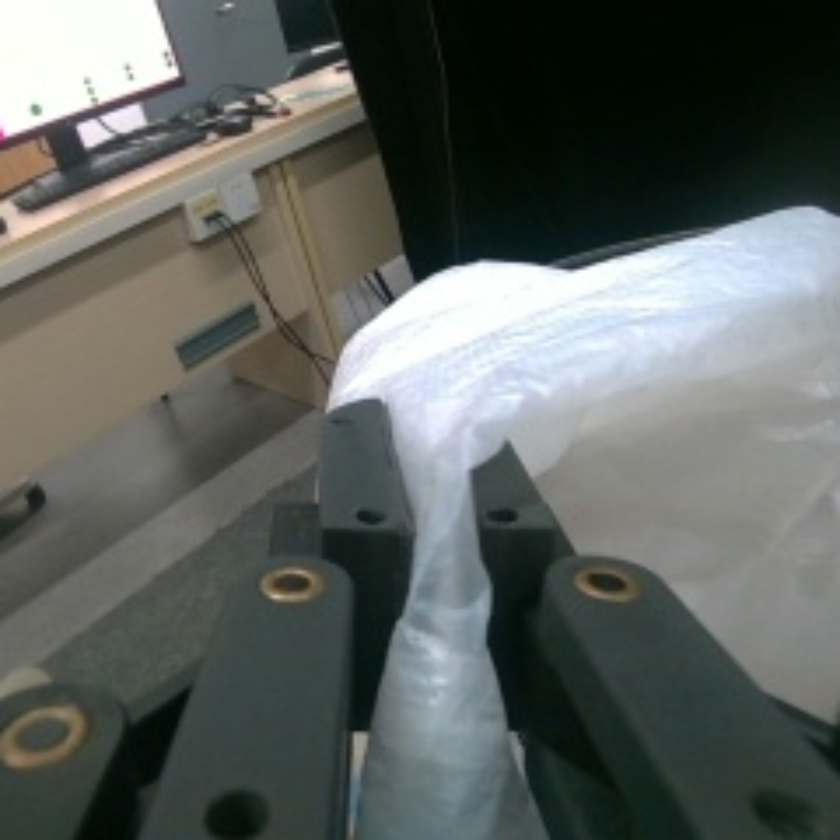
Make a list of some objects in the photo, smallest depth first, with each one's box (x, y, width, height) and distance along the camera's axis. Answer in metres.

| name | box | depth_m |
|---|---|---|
| white power socket | [186, 172, 73, 70] | 1.575 |
| black keyboard | [10, 126, 196, 84] | 1.689 |
| black computer mouse | [210, 112, 42, 24] | 1.691 |

